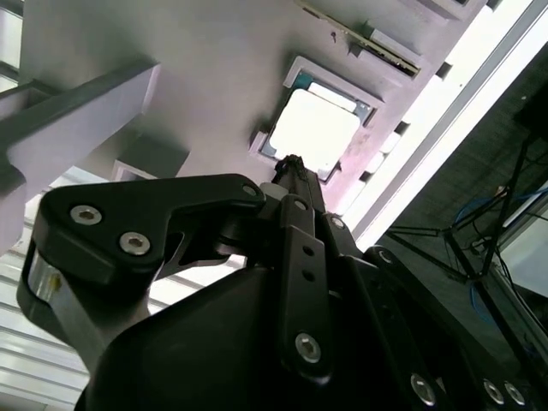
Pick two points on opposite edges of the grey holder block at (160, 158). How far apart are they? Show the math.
Physical size ≈ 4.2 cm
Endpoints: (119, 158), (186, 158)
Apparent size = 186 − 119 = 67 px
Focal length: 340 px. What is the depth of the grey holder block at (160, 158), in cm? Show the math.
Depth = focal length × physical size ÷ apparent size = 340 × 4.2 ÷ 67 = 21.3 cm
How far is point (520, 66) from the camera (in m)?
0.19
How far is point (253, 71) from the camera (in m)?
0.20
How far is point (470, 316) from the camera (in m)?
1.51
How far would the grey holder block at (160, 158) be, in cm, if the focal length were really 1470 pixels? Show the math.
Depth = focal length × physical size ÷ apparent size = 1470 × 4.2 ÷ 67 = 92.1 cm
